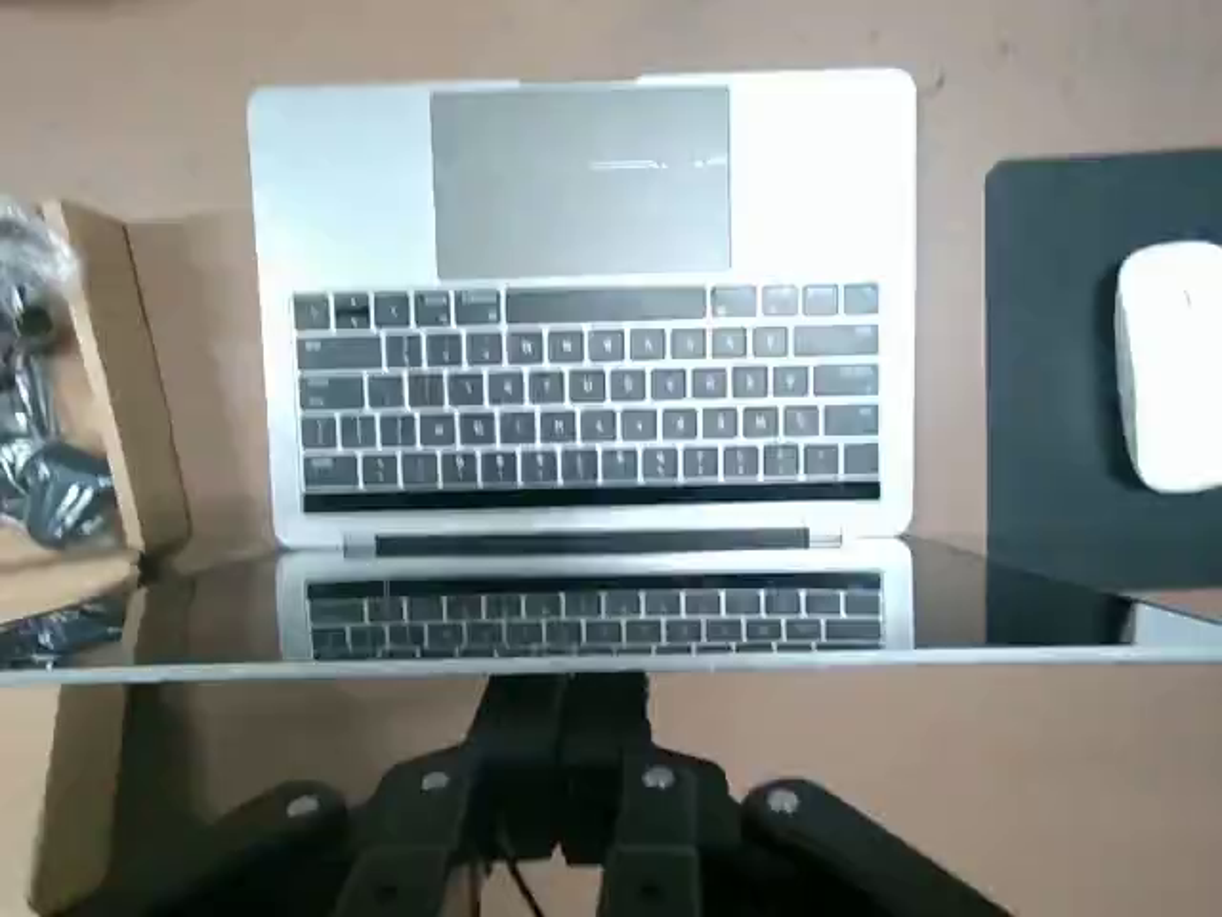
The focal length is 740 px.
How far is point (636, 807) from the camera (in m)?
0.094
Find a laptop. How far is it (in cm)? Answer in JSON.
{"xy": [583, 319], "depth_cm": 34.5}
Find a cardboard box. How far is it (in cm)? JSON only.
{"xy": [65, 730], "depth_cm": 28.0}
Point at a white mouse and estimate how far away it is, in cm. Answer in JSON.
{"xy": [1169, 287], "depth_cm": 32.7}
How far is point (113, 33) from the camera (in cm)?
34.0
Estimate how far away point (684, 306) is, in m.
0.344
